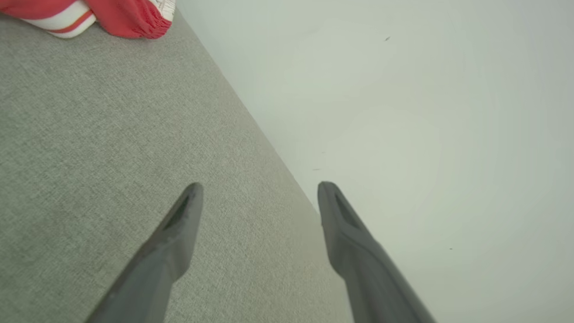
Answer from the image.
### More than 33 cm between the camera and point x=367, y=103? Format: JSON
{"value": true}

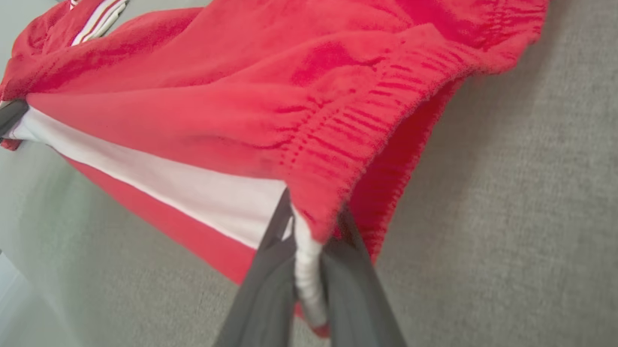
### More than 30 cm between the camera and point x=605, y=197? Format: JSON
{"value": false}

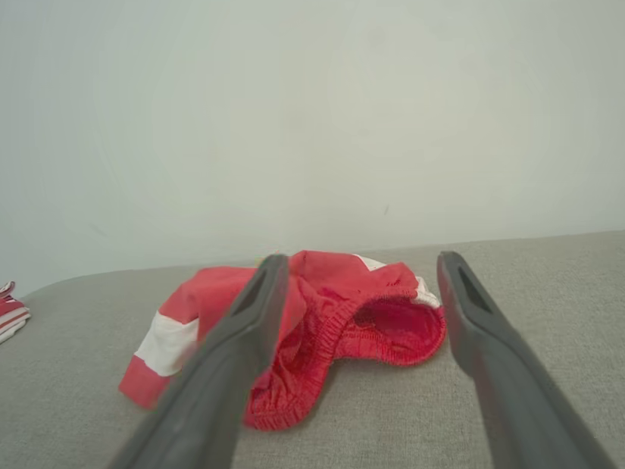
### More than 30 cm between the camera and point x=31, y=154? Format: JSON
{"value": true}

